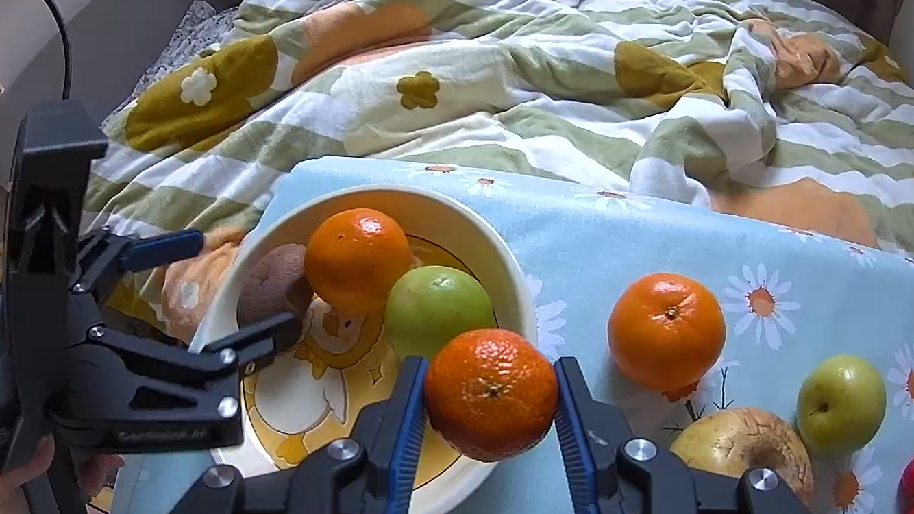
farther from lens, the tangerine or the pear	The pear
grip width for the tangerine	3.5 cm
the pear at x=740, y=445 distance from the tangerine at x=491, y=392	11.1 cm
